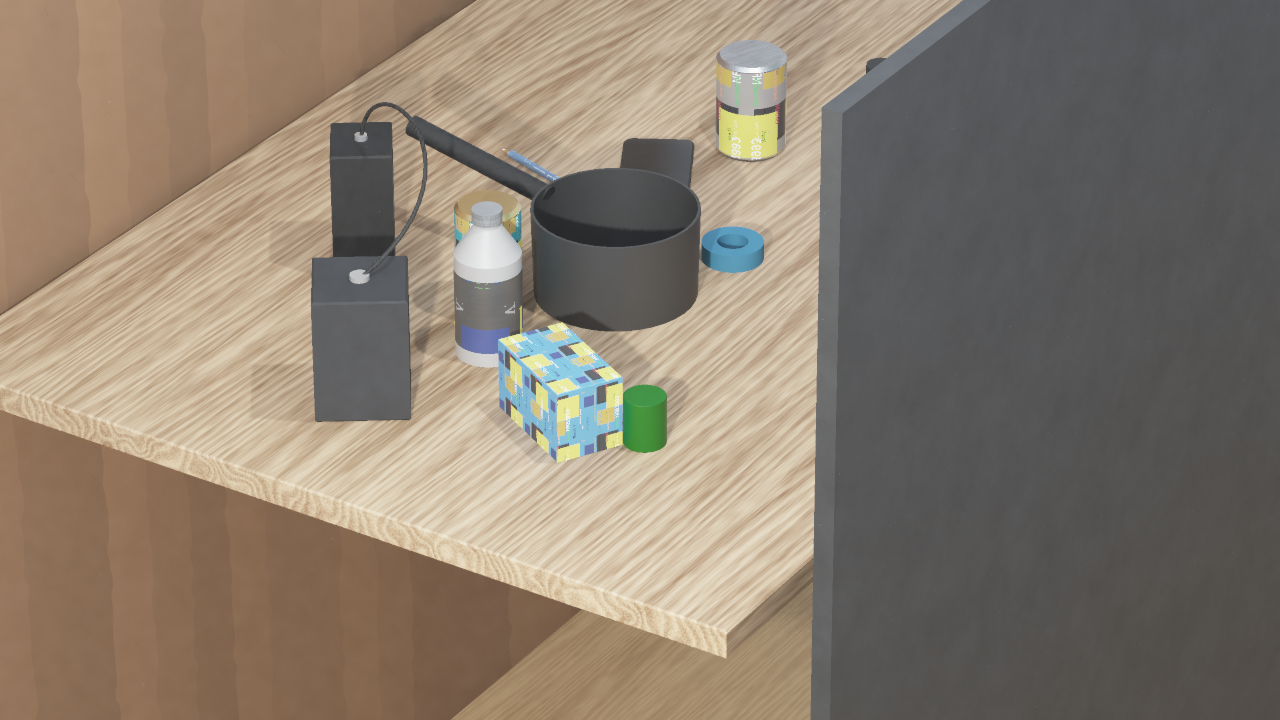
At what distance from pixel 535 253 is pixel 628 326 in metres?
0.119

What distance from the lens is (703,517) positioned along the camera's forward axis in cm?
477.6

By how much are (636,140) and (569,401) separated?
64.7 cm

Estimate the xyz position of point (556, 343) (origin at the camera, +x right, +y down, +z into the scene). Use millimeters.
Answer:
(-80, -16, 4907)

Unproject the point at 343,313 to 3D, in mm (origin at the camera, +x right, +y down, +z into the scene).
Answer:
(-281, -44, 4868)

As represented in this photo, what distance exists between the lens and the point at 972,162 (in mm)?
4511

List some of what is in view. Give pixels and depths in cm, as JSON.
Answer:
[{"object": "bottle", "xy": [486, 287], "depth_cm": 497.4}, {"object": "cylinder", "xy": [644, 418], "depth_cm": 485.8}]

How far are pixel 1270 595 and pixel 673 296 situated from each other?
2.584 ft

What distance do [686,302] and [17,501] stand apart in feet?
2.374

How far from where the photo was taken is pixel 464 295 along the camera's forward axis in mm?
4988

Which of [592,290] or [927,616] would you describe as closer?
[927,616]

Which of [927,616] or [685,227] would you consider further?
[685,227]

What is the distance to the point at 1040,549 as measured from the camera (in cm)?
487.3

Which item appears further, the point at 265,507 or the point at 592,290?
the point at 265,507

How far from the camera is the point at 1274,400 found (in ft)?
17.362

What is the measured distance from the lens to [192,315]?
5.109m

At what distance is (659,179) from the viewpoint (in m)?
5.166

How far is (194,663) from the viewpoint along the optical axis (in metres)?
5.622
